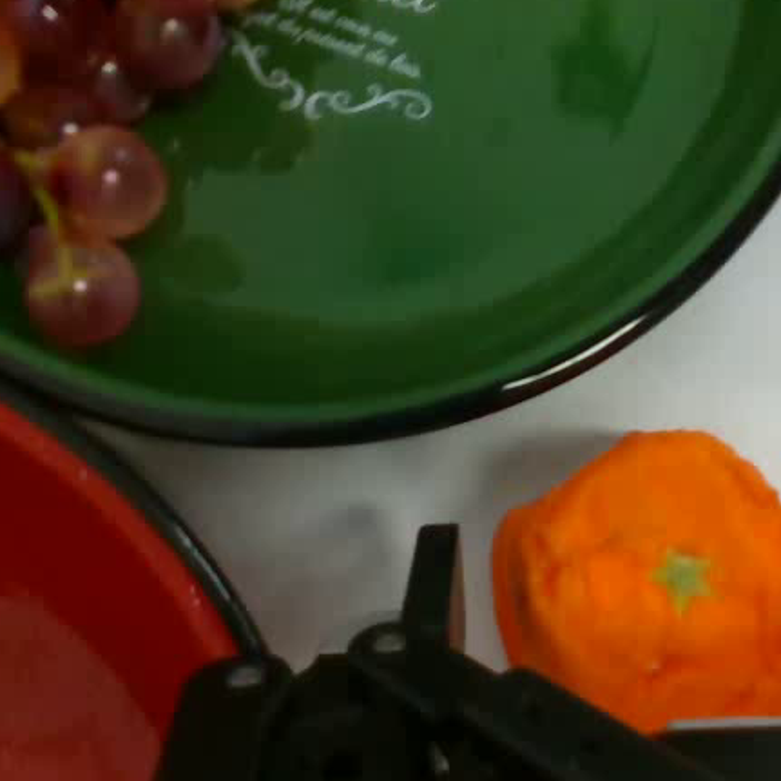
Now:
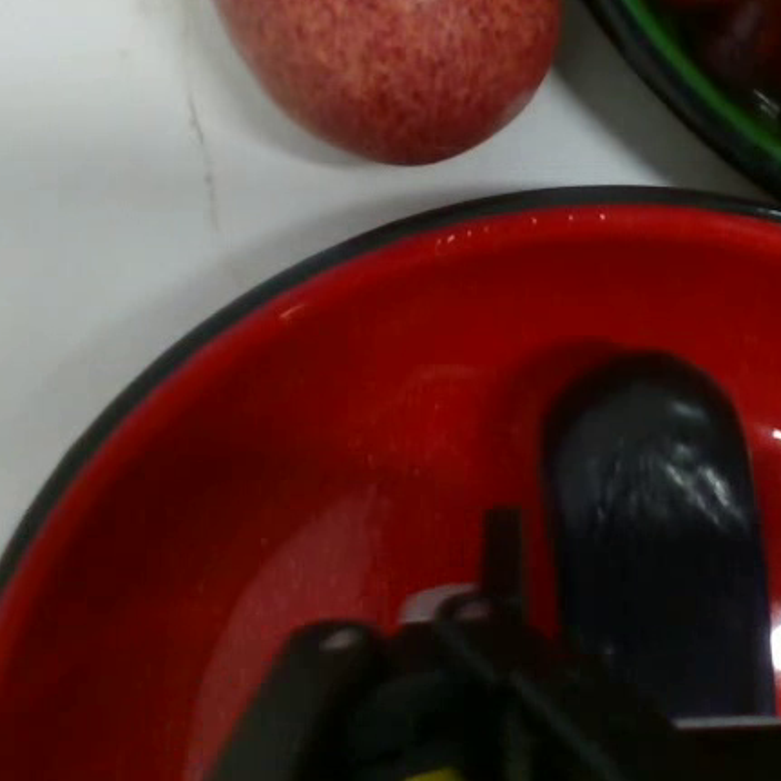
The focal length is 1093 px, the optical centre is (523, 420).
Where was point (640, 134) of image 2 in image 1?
out of view
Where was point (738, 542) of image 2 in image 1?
out of view
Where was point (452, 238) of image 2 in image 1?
out of view
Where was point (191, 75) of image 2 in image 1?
out of view
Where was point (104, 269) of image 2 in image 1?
out of view
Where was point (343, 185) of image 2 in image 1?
out of view
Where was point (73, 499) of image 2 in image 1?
out of view
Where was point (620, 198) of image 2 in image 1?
out of view
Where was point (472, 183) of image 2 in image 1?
out of view
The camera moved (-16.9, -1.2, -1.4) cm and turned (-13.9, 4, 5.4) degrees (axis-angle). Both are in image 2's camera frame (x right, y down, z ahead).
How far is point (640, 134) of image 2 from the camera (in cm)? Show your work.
Same point in image 1: out of view, so can't triangulate
Depth ≈ 22.3 cm
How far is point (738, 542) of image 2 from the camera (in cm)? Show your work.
Same point in image 1: out of view, so can't triangulate
Depth ≈ 18.9 cm
